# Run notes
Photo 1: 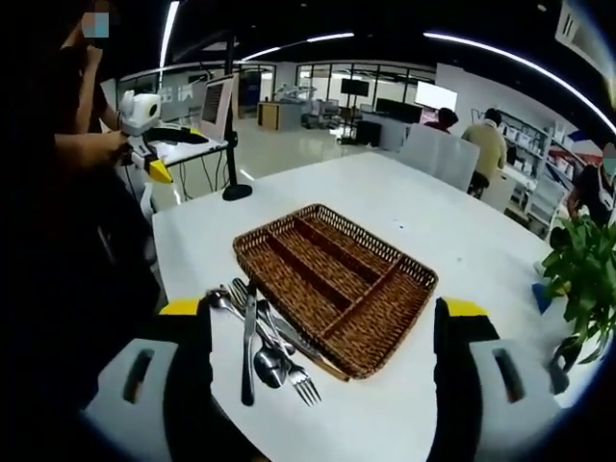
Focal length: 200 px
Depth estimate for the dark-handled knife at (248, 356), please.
24.0 centimeters
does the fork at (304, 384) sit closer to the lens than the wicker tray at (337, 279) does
yes
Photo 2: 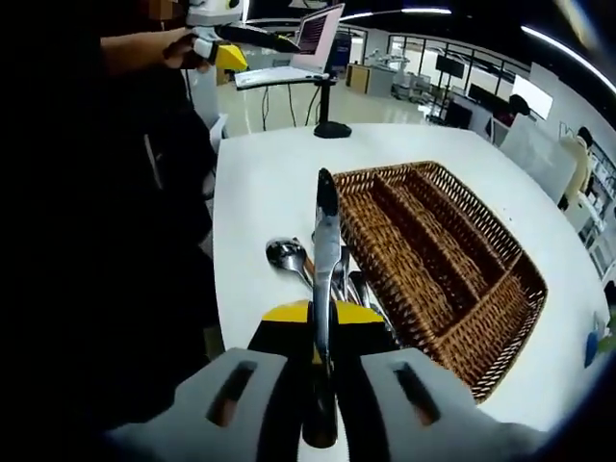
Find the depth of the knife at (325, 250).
13.0 centimeters
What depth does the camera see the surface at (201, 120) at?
55.0 centimeters
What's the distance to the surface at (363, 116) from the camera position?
308.0 centimeters
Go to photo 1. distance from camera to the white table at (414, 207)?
66.5 centimeters
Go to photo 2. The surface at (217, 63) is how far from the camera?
15.8 centimeters
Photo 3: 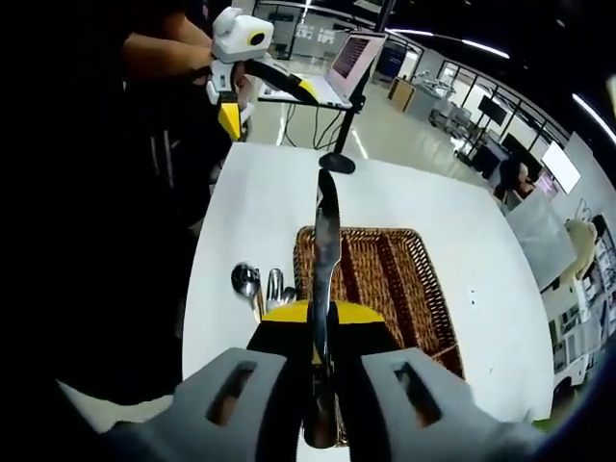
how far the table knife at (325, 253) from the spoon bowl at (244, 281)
21.8 centimeters
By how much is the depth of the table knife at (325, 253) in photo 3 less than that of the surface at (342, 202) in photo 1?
51.8 centimeters
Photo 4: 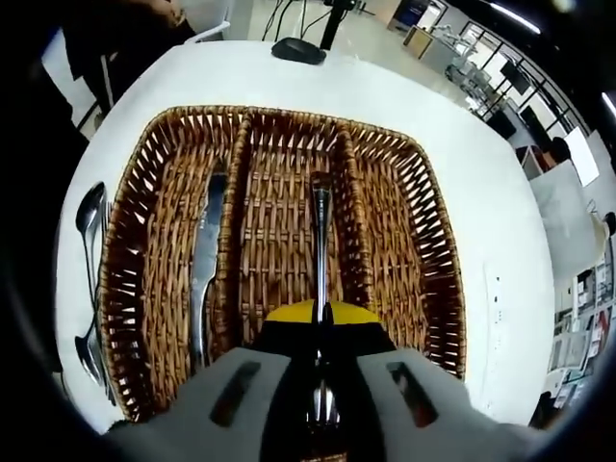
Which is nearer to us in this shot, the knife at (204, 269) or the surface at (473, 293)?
the knife at (204, 269)
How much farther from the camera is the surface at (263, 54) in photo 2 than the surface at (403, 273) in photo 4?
431.2 centimeters
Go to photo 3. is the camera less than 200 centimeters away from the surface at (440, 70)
no
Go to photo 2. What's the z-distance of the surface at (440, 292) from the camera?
21.3 centimeters
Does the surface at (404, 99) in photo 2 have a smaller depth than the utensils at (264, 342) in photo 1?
no
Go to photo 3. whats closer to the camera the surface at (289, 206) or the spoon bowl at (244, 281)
the spoon bowl at (244, 281)
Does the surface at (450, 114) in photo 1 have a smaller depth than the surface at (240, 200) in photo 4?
no
